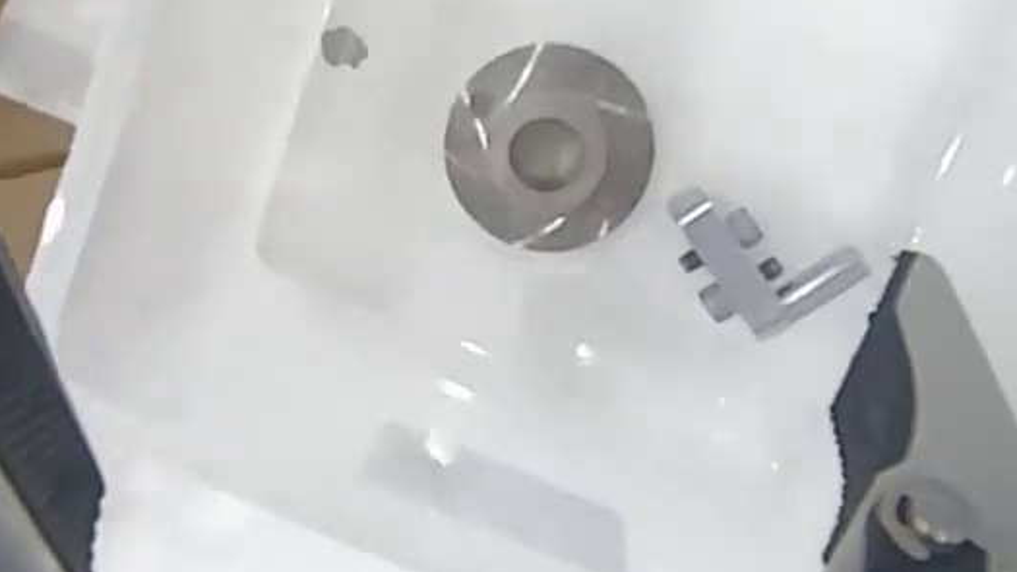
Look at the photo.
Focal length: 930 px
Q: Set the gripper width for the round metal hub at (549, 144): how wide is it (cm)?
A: Approximately 5.4 cm
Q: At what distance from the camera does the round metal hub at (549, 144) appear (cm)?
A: Approximately 24.0 cm
